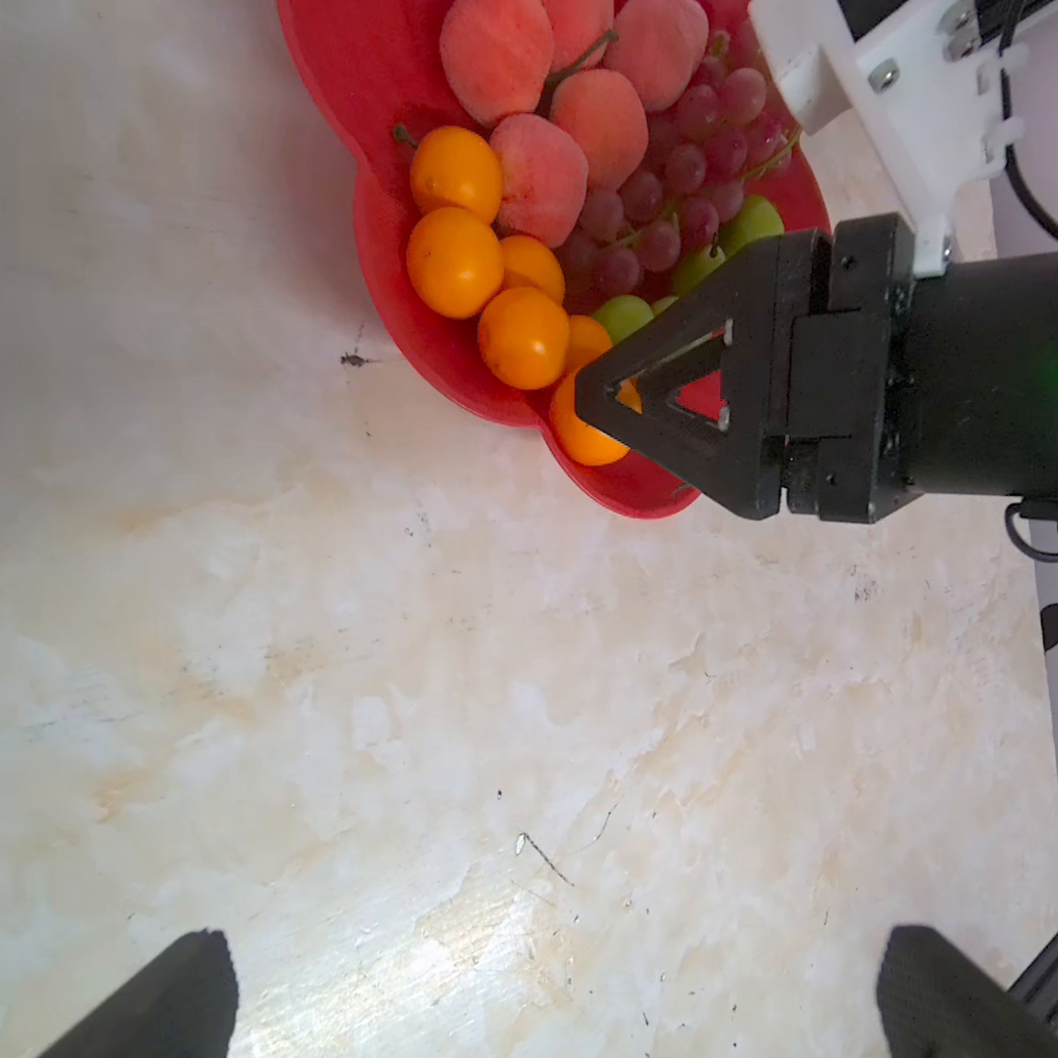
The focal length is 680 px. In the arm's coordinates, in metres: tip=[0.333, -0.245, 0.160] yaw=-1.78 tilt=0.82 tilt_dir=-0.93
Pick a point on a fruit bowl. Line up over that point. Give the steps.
Fruit bowl: at (360, 44)
Going straight down, the gripper lands at: (269, 803)
Offset right in the image ≈ 0.010 m
Offset up in the image ≈ 0.227 m
Image right, in the arm's axes = (cos(yaw), sin(yaw)) = (cos(-1.78), sin(-1.78)) = (-0.208, -0.978)
Image up, in the arm's axes = (-sin(yaw), cos(yaw)) = (0.978, -0.208)
Move = offset right × image right + offset up × image up = 0.010 × (-0.208, -0.978) + 0.227 × (0.978, -0.208) = (0.220, -0.057) m
New position = tip + move = (0.333, -0.245) + (0.220, -0.057) = (0.553, -0.302) m
Distance to move = √(0.220² + (-0.057)²) = 0.227 m
Already lined up (within 0.02 m)? 0.227 ≥ 0.02, so no
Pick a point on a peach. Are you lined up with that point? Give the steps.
Peach: at (544, 163)
Going straight down, the gripper lands at: (269, 803)
Offset right in the image ≈ 0.075 m
Offset up in the image ≈ 0.207 m
Image right, in the arm's axes = (cos(yaw), sin(yaw)) = (cos(-1.78), sin(-1.78)) = (-0.208, -0.978)
Image up, in the arm's axes = (-sin(yaw), cos(yaw)) = (0.978, -0.208)
Move = offset right × image right + offset up × image up = 0.075 × (-0.208, -0.978) + 0.207 × (0.978, -0.208) = (0.187, -0.116) m
New position = tip + move = (0.333, -0.245) + (0.187, -0.116) = (0.520, -0.361) m
Distance to move = √(0.187² + (-0.116)²) = 0.220 m
Lined up (within 0.02 m)? 0.220 ≥ 0.02, so no
